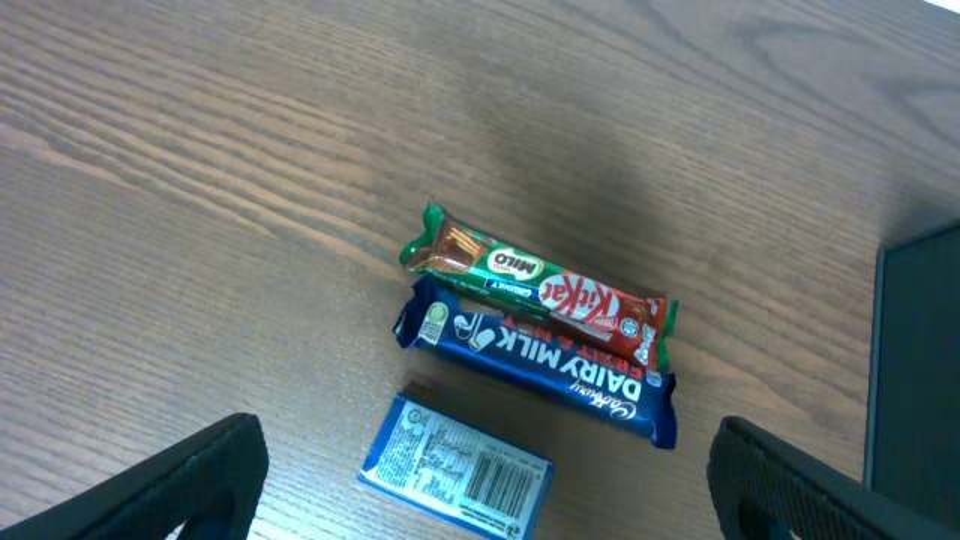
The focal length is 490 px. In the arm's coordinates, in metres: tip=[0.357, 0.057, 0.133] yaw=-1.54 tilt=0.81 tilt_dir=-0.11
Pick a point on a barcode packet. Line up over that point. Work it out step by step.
Barcode packet: at (438, 464)
Going straight down, the gripper lands at: (440, 443)
Offset right in the image ~ 0.000 m
Offset up in the image ~ -0.009 m
Image right, in the arm's axes = (cos(yaw), sin(yaw)) = (cos(-1.54), sin(-1.54)) = (0.031, -1.000)
Image up, in the arm's axes = (-sin(yaw), cos(yaw)) = (1.000, 0.031)
Move = offset right * image right + offset up * image up = 0.000 * (0.031, -1.000) + (-0.009) * (1.000, 0.031) = (-0.009, 0.000) m
Target = tip + move = (0.357, 0.057) + (-0.009, 0.000) = (0.348, 0.057) m
Distance to move = sqrt((-0.009)**2 + 0.000**2) = 0.009 m
Already lined up (within 0.02 m)? 0.009 < 0.02, so yes
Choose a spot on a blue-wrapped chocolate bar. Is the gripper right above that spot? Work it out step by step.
Blue-wrapped chocolate bar: at (618, 390)
Going straight down, the gripper lands at: (440, 443)
Offset right in the image ~ 0.084 m
Offset up in the image ~ 0.023 m
Image right, in the arm's axes = (cos(yaw), sin(yaw)) = (cos(-1.54), sin(-1.54)) = (0.031, -1.000)
Image up, in the arm's axes = (-sin(yaw), cos(yaw)) = (1.000, 0.031)
Move = offset right * image right + offset up * image up = 0.084 * (0.031, -1.000) + 0.023 * (1.000, 0.031) = (0.026, -0.083) m
Target = tip + move = (0.357, 0.057) + (0.026, -0.083) = (0.383, -0.026) m
Distance to move = sqrt(0.026**2 + (-0.083)**2) = 0.087 m
Lined up (within 0.02 m)? 0.087 >= 0.02, so no
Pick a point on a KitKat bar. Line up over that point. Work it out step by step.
KitKat bar: at (591, 312)
Going straight down, the gripper lands at: (440, 443)
Offset right in the image ~ 0.071 m
Offset up in the image ~ 0.060 m
Image right, in the arm's axes = (cos(yaw), sin(yaw)) = (cos(-1.54), sin(-1.54)) = (0.031, -1.000)
Image up, in the arm's axes = (-sin(yaw), cos(yaw)) = (1.000, 0.031)
Move = offset right * image right + offset up * image up = 0.071 * (0.031, -1.000) + 0.060 * (1.000, 0.031) = (0.062, -0.069) m
Target = tip + move = (0.357, 0.057) + (0.062, -0.069) = (0.419, -0.012) m
Distance to move = sqrt(0.062**2 + (-0.069)**2) = 0.093 m
Already lined up (within 0.02 m)? 0.093 >= 0.02, so no
